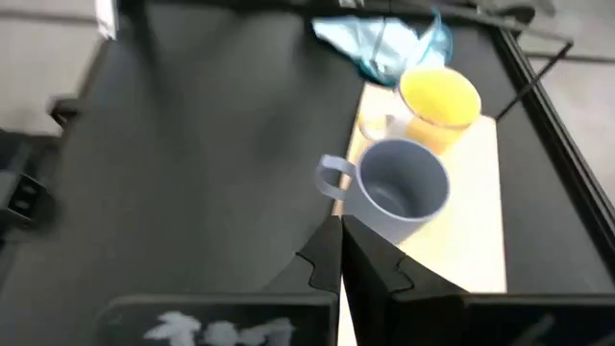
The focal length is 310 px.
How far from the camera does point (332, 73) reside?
52.3cm

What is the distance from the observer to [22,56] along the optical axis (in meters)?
1.345

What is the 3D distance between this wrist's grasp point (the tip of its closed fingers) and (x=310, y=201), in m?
0.290

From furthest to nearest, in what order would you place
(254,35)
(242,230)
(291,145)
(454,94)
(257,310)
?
(254,35) > (291,145) > (242,230) > (454,94) > (257,310)

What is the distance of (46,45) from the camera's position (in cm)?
138.4

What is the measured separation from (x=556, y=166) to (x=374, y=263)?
54.6cm

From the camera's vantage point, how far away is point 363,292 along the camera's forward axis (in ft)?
0.248

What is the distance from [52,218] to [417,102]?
43.0cm

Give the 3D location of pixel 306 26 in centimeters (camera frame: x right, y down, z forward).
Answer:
(-0.5, -27.3, 57.8)

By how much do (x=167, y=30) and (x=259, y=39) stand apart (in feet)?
0.518

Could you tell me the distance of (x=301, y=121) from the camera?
464 mm

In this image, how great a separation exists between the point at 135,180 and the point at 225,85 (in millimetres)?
195

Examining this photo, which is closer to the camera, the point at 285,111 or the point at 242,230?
the point at 242,230

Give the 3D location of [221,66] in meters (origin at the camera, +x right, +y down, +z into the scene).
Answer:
(-0.140, -0.173, 0.503)

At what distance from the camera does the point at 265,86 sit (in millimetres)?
491

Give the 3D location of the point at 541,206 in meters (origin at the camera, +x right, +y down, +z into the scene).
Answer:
(0.326, 0.045, 0.434)

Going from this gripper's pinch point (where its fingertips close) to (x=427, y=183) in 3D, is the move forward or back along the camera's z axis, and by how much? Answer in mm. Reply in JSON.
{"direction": "forward", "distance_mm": 190}

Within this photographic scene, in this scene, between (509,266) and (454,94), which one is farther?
(509,266)

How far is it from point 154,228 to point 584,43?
9.288 feet

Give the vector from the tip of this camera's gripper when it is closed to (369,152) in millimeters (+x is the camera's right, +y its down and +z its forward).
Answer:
(45, -38, 177)

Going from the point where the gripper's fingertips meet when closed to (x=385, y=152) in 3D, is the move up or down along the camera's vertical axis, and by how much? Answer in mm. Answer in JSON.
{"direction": "up", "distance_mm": 39}

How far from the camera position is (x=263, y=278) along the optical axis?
345 mm

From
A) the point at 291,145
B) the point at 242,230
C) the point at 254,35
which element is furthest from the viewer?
the point at 254,35

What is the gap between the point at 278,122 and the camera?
45.8cm

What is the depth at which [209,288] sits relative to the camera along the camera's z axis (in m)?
0.334

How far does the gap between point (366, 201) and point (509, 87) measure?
1.515 feet
